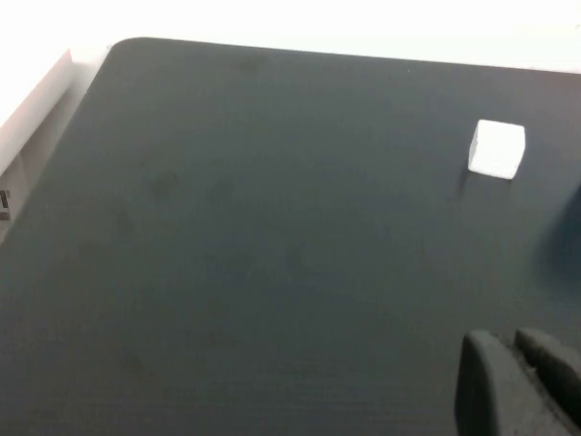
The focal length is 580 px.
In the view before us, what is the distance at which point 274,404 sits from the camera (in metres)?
0.277

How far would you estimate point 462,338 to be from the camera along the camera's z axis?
320 mm

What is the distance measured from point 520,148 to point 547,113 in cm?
13.1

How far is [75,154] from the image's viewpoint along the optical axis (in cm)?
42.9

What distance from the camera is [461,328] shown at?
1.068 ft

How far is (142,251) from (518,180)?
28.6 centimetres

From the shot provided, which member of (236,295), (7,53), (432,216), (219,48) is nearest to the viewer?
(236,295)

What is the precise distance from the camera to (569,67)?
627 mm

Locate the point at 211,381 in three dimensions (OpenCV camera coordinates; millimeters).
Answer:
(-38, 80, 284)

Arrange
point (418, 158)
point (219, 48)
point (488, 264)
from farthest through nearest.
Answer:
point (219, 48) → point (418, 158) → point (488, 264)

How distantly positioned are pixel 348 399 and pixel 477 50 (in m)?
0.457

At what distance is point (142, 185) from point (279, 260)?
0.119 m

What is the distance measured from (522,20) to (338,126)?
0.247 metres

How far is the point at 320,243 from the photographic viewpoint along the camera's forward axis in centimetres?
37.2

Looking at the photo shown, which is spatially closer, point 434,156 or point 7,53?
point 434,156

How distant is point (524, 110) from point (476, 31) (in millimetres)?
111

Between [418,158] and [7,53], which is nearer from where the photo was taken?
[418,158]

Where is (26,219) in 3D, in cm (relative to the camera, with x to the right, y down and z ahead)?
(-16.5, 0.1, 36.7)

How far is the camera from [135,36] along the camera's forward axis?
609 millimetres

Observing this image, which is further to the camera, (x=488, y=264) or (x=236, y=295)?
(x=488, y=264)

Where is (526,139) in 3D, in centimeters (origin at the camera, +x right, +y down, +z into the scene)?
(20.1, -6.7, 50.3)

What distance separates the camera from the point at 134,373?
0.284 metres

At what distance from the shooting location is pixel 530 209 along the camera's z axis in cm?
42.2
